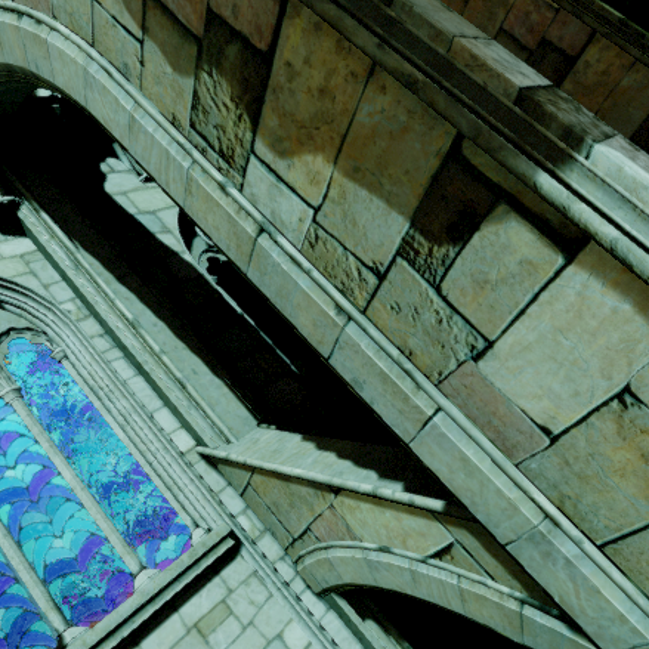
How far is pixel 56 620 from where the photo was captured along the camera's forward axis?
5219 millimetres

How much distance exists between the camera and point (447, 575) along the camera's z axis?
3.78 metres

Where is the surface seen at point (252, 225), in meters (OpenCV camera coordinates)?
(-0.52, -0.74, 3.63)

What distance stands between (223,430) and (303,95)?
4.43 metres

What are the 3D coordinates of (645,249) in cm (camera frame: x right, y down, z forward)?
(139, -33, 190)

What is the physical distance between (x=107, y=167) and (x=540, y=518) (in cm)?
886

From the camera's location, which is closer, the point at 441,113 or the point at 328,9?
the point at 441,113

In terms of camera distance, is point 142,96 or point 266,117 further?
point 142,96

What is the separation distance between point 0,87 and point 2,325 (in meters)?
3.08

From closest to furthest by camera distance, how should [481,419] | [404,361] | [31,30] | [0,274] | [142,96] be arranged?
[481,419]
[404,361]
[142,96]
[31,30]
[0,274]

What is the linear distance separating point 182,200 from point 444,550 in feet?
11.8

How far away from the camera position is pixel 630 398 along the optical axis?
7.10 ft

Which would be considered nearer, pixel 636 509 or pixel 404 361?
pixel 636 509

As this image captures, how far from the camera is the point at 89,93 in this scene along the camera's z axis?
14.6 feet

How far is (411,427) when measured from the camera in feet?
10.6

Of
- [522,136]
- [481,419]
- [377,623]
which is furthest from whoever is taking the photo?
[377,623]

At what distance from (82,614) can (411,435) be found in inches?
480

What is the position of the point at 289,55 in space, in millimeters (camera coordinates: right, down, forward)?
(-192, -1578, 2831)

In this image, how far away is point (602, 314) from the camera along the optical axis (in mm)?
2111

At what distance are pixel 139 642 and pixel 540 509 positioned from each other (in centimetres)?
454

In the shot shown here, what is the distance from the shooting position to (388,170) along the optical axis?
104 inches

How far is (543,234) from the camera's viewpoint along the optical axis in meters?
2.17

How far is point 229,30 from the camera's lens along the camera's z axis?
3.08m
